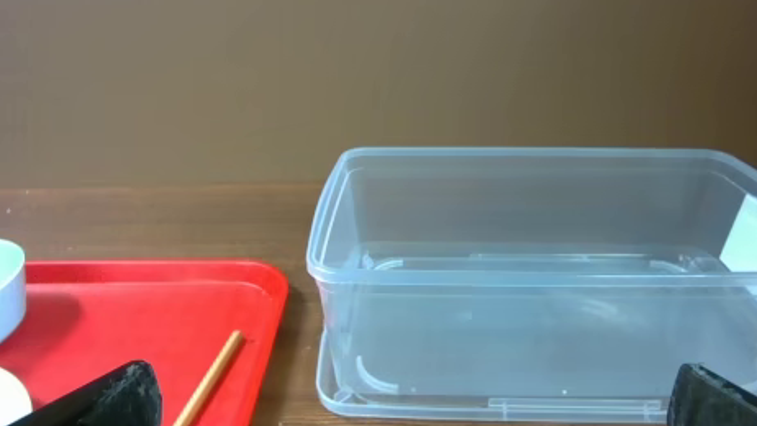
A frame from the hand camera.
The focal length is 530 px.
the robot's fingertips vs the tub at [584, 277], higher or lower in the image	Lower.
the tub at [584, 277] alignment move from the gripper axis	8.6 centimetres right, 8.1 centimetres down.
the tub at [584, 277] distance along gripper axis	15.8 centimetres.
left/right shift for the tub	8.6 centimetres right.
